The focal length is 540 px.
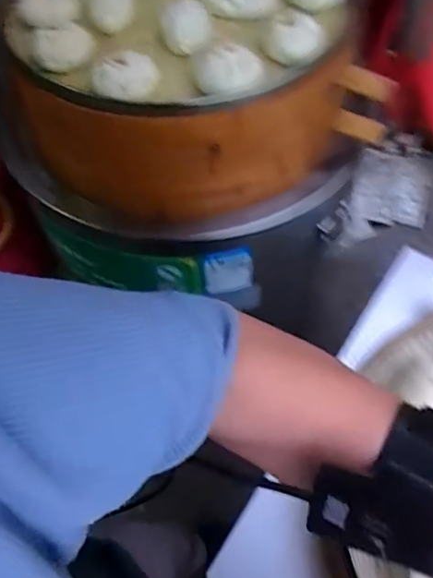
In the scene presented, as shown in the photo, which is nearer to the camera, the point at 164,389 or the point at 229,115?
the point at 164,389

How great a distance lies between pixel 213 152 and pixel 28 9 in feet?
1.038

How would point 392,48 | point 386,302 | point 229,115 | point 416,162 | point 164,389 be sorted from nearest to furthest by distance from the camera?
point 164,389 < point 229,115 < point 386,302 < point 392,48 < point 416,162

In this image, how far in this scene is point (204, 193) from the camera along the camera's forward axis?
71.9cm

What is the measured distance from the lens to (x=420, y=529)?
0.255m

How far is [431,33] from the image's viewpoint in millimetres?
1438

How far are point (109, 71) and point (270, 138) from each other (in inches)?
8.31

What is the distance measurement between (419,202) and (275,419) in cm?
147.9

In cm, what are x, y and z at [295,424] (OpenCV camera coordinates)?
(4.4, 7.4, 29.6)

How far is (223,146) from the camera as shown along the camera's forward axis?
0.658m

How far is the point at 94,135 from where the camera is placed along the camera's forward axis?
0.661m

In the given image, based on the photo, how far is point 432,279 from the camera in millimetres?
844

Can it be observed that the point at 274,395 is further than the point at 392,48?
No

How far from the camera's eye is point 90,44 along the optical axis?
0.675m

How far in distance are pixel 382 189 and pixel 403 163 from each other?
114 mm

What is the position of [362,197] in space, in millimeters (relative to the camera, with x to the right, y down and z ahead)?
(463, -291, 1672)

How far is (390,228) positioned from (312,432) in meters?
1.398

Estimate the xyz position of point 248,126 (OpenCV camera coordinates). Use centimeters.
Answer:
(3.9, -19.5, 63.3)

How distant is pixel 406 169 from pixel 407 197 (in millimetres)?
139

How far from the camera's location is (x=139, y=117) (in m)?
0.615

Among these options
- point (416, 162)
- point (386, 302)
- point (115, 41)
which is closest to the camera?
point (115, 41)

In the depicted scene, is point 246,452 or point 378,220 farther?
point 378,220

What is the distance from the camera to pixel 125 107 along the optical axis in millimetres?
603
